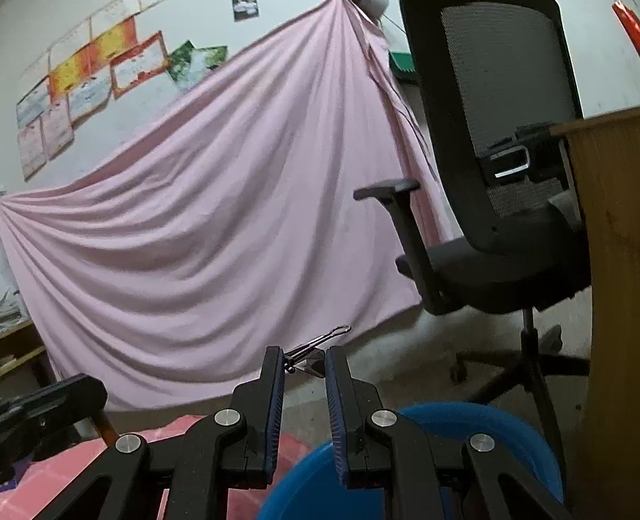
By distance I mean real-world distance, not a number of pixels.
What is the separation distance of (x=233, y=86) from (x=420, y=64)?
30.44 inches

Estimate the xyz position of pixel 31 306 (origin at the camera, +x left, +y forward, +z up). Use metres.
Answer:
(1.216, 0.953, -0.184)

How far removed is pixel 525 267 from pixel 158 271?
1.068 m

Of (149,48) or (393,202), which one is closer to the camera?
(393,202)

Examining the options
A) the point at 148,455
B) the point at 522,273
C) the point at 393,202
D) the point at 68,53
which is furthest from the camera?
the point at 68,53

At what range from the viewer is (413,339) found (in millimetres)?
1106

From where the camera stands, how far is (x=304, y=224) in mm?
1029

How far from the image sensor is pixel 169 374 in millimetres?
1054

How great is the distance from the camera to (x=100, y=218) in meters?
0.974

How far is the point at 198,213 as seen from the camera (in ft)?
3.255

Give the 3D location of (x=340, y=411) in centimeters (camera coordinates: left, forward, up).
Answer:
(-0.6, 8.6, -4.3)

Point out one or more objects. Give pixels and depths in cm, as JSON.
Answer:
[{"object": "blue bin", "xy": [488, 413], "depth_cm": 25.3}, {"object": "black binder clip", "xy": [309, 355], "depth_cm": 12.3}]

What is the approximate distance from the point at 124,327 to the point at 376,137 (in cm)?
111.6

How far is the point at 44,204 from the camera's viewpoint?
0.958m

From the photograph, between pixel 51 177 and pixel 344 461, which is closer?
pixel 344 461

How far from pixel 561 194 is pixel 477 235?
7.25 inches

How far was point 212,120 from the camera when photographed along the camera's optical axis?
96.1 centimetres

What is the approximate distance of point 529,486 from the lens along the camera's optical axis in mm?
49
